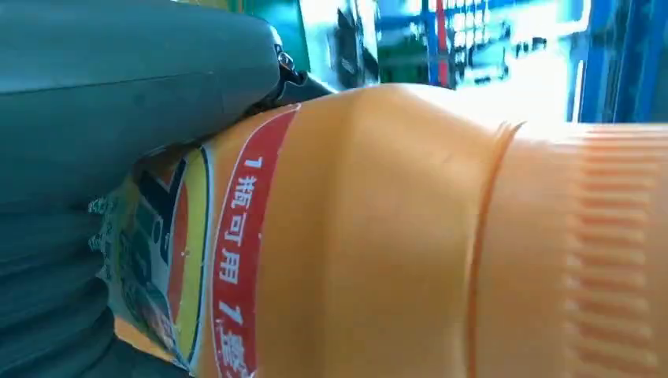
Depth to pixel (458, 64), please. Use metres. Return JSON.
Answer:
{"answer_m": 3.08}
